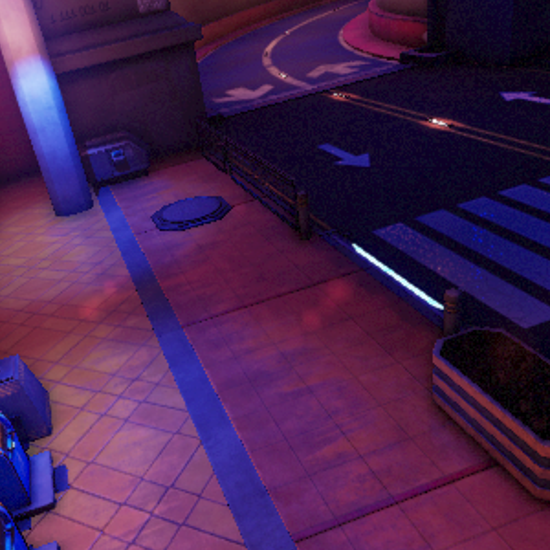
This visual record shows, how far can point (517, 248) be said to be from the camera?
11969mm

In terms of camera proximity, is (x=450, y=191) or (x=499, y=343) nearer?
(x=499, y=343)

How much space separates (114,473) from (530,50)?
24.0 m

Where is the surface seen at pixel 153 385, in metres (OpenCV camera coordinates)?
(-1.98, 1.79, 9.12)

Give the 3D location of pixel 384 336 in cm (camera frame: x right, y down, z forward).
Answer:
(166, 100, 960)

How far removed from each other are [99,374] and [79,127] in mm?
12291

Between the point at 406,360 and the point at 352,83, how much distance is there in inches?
795

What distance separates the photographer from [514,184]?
14680 mm

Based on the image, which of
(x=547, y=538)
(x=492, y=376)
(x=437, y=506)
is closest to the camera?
(x=547, y=538)

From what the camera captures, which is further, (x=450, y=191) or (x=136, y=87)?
(x=136, y=87)

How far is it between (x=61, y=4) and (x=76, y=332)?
40.4 ft

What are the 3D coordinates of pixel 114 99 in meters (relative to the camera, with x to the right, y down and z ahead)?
(-5.46, -5.82, 19.36)

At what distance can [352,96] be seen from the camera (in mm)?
24829

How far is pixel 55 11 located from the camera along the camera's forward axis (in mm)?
18051

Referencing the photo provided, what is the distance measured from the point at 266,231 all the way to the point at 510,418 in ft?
26.6

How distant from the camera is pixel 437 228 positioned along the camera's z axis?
43.3 ft

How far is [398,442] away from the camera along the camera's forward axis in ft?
24.8

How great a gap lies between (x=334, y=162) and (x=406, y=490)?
12.5 m

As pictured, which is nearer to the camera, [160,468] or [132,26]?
[160,468]

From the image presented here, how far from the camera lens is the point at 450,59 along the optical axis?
2720cm

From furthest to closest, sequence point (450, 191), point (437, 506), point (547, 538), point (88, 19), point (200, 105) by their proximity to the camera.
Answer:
point (200, 105)
point (88, 19)
point (450, 191)
point (437, 506)
point (547, 538)

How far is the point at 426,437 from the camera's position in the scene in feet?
24.9

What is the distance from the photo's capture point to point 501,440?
686 cm
